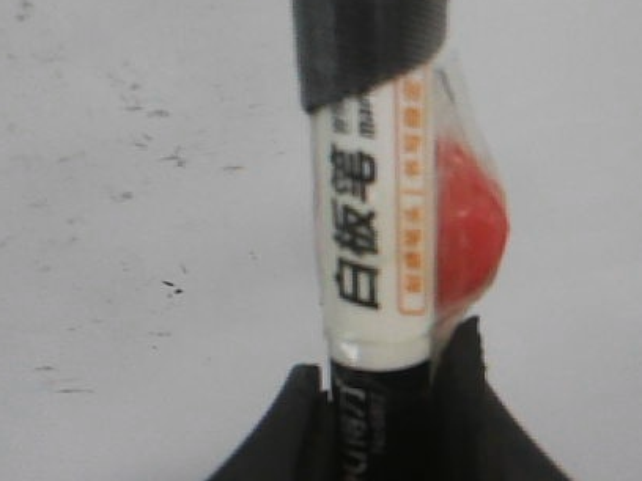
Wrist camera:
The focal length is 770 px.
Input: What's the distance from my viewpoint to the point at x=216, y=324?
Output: 11.8 inches
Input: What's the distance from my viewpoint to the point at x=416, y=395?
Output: 4.2 inches
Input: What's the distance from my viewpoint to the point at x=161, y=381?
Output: 12.3 inches
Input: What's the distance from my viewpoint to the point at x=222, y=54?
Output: 10.1 inches
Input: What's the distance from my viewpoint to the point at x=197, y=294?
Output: 11.6 inches
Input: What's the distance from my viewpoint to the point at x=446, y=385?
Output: 4.3 inches
